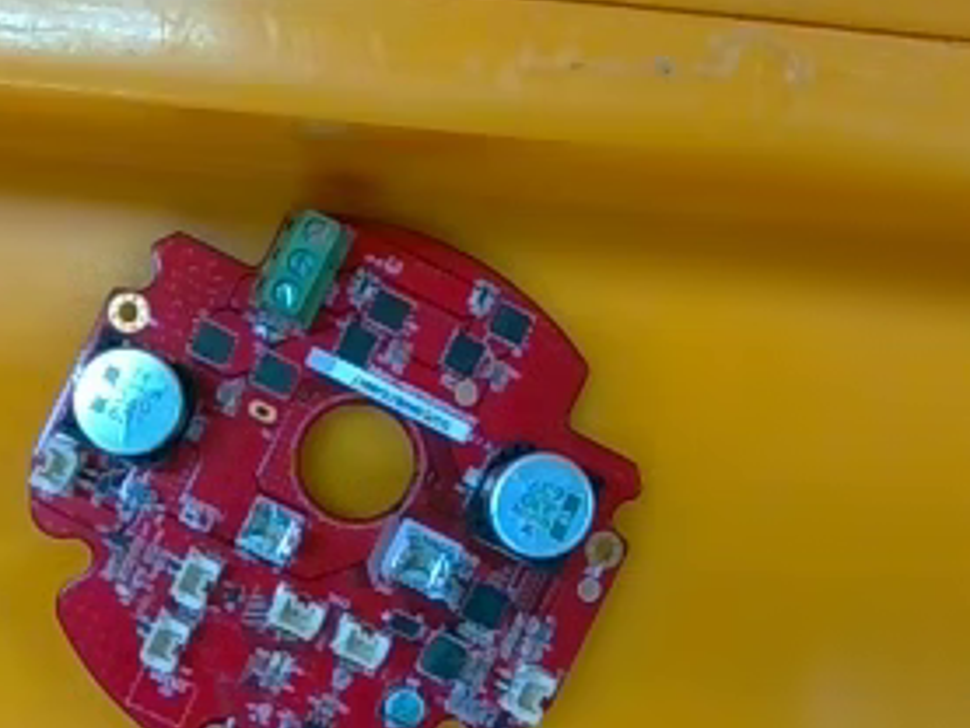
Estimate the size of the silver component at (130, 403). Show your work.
Actual span ≈ 1.6 cm
Opposite edges: (87, 360), (166, 439)
Apparent span = √((166 - 87)² + (439 - 360)²) = 112 px
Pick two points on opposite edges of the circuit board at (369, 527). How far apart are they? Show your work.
Actual span ≈ 8.9 cm
Opposite edges: (72, 379), (586, 635)
Apparent span = √((586 - 72)² + (635 - 379)²) = 574 px
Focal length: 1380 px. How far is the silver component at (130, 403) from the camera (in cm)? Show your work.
Distance = focal length × actual span / apparent span = 1380 × 1.6 / 112 = 19.7 cm
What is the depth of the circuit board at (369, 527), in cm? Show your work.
Distance = focal length × actual span / apparent span = 1380 × 8.9 / 574 = 21.4 cm
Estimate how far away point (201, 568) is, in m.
0.213
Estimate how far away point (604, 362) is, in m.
0.221
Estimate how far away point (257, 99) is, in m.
0.151
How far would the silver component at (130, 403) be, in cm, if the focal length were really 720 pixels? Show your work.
Distance = focal length × actual span / apparent span = 720 × 1.6 / 112 = 10.3 cm
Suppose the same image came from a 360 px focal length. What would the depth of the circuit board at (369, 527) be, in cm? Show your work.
Distance = focal length × actual span / apparent span = 360 × 8.9 / 574 = 5.6 cm
